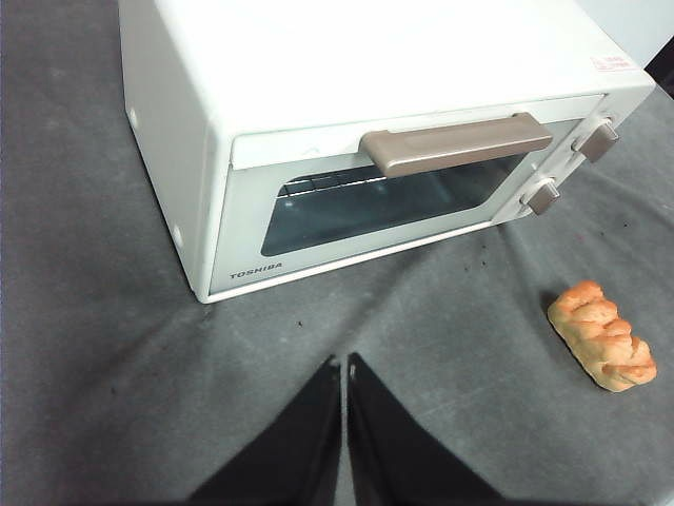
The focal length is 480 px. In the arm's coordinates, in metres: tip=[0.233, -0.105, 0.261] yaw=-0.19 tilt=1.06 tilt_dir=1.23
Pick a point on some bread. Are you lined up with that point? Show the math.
Bread: at (614, 355)
Where the gripper would land if lowered straight down: below the picture
Offset right in the picture ~ 0.301 m
Offset up in the picture ~ 0.137 m
Picture right, in the arm's axes = (cos(yaw), sin(yaw)) = (cos(-0.19), sin(-0.19)) = (0.982, -0.189)
Picture up, in the arm's axes = (-sin(yaw), cos(yaw)) = (0.189, 0.982)
Move = offset right * picture right + offset up * picture up = 0.301 * (0.982, -0.189) + 0.137 * (0.189, 0.982) = (0.321, 0.078) m
Target = tip + move = (0.233, -0.105) + (0.321, 0.078) = (0.554, -0.027) m
Length of the move = sqrt(0.321**2 + 0.078**2) = 0.330 m
Lined up (within 0.02 m)? 0.330 >= 0.02, so no
